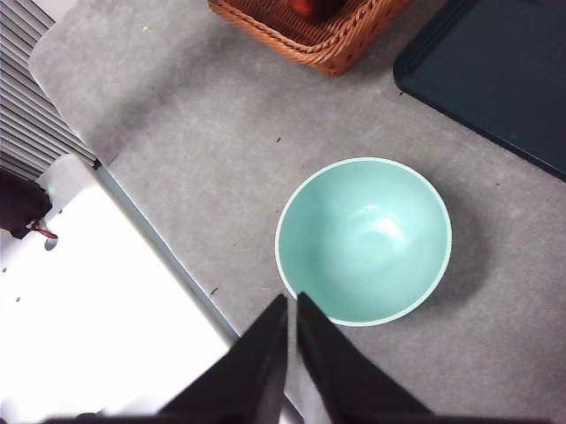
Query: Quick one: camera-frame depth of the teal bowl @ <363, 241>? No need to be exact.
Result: 32 cm
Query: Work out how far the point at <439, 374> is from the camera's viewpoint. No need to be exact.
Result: 27 cm
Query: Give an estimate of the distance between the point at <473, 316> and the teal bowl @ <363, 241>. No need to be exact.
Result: 9 cm
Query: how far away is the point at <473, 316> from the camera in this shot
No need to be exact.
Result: 28 cm
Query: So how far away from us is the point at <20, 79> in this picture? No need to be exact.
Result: 119 cm
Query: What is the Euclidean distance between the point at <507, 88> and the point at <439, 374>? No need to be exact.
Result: 23 cm
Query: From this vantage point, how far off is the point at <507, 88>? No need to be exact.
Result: 33 cm
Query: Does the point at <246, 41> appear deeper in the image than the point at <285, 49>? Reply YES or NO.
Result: YES
